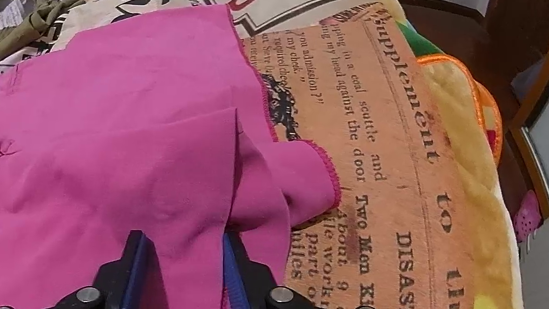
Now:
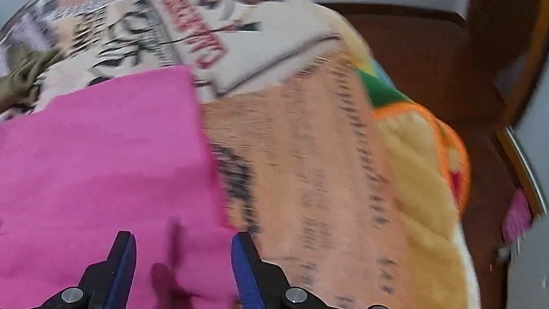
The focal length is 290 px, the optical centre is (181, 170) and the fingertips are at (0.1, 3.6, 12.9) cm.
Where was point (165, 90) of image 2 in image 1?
[200, 22]
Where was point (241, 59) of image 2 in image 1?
[274, 3]
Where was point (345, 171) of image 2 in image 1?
[392, 106]
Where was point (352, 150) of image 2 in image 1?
[398, 88]
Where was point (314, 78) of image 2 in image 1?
[351, 22]
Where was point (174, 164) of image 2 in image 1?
[212, 83]
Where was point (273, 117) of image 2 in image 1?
[311, 53]
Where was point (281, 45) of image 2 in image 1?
out of view
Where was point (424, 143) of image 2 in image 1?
[462, 93]
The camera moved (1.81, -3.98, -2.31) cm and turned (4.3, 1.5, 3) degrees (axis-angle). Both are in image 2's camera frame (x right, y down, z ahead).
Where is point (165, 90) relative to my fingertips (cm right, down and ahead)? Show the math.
Match in image 1: (200, 22)
Lens distortion: too large to triangulate
Estimated depth: about 28.9 cm
Right of the camera: about -1.6 cm
Down from the camera: about -8.2 cm
From the fingertips = (right, down, depth) - fingertips = (-1.6, -8.2, 28.9) - (0.1, 3.6, 12.9) = (-1.7, -11.8, 16.0) cm
Between the fingers? no
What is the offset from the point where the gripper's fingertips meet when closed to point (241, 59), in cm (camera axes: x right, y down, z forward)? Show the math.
Match in image 1: (274, 3)
Lens distortion: too large to triangulate
Estimated depth: about 28.8 cm
Right of the camera: about 6.4 cm
Down from the camera: about -11.8 cm
From the fingertips = (right, down, depth) - fingertips = (6.4, -11.8, 28.8) - (0.1, 3.6, 12.9) = (6.3, -15.4, 15.9) cm
Between the fingers? no
